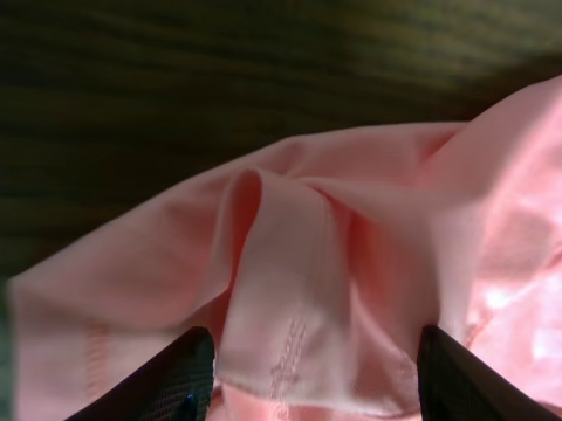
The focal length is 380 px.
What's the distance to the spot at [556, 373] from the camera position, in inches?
approximately 6.2 in
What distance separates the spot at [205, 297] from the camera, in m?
approximately 0.094 m
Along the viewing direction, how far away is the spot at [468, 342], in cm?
approximately 12.7 cm
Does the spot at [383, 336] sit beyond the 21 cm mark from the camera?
no
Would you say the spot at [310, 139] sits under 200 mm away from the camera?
yes
